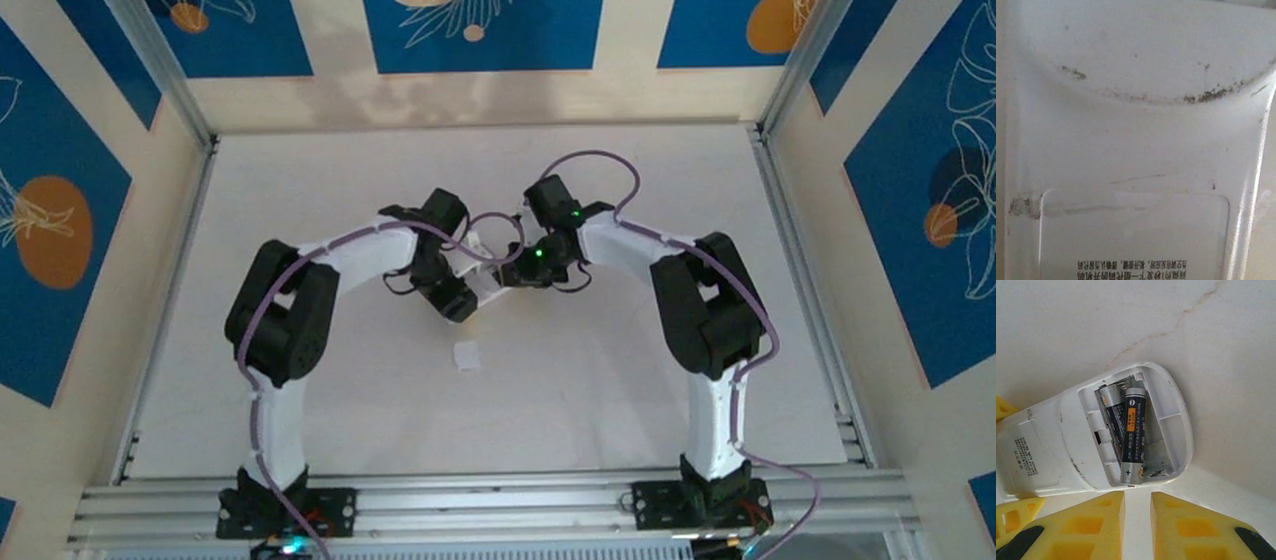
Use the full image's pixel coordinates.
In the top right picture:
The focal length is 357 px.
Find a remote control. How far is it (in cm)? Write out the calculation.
Pixel: (1137, 176)
Edge pixels: (1005, 184), (1257, 187)
Span in the image = sqrt((1257 - 1005)^2 + (187 - 184)^2) = 252 px
True span ≈ 5.2 cm
Distance = focal length * true span / span in the image = 357 * 5.2 / 252 = 7.4 cm
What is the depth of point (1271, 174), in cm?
9.3
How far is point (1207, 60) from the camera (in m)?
0.07
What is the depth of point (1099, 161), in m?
0.07
